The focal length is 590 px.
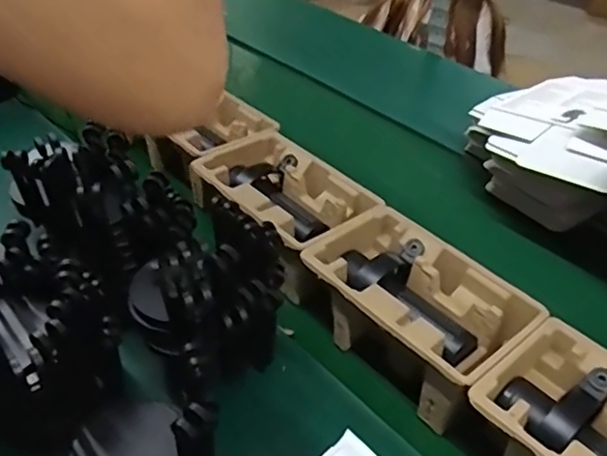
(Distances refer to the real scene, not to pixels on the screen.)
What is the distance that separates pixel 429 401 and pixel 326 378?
0.122 meters

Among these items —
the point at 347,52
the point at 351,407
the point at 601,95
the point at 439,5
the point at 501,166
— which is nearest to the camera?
the point at 351,407

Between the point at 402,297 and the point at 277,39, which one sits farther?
the point at 277,39

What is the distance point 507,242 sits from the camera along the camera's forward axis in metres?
0.973

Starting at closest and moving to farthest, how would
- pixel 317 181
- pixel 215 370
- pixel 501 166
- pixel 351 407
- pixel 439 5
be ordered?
pixel 215 370 → pixel 351 407 → pixel 317 181 → pixel 501 166 → pixel 439 5

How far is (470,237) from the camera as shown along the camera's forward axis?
100.9cm

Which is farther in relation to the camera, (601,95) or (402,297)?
(601,95)

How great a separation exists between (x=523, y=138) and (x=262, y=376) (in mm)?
547

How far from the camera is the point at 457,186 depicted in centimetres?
98.6

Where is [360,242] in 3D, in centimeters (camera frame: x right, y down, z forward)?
(6.7, 1.7, 70.1)

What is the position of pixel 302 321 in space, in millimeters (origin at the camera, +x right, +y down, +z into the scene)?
(-2, 112, 709)

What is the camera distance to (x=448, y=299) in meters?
0.636

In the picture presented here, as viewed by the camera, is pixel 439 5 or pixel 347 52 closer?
pixel 439 5

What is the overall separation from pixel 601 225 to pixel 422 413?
1.502 feet

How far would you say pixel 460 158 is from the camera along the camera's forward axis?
969 mm

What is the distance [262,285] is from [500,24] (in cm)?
167.3

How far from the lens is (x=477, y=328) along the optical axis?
598 mm

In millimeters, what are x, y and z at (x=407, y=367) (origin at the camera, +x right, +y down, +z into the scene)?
(118, 158, 665)

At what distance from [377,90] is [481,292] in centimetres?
114.7

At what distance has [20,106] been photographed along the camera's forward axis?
3.502 ft

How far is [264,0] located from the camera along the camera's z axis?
1.909 metres

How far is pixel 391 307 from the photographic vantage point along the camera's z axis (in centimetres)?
58.1

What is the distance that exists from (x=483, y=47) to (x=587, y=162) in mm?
1192
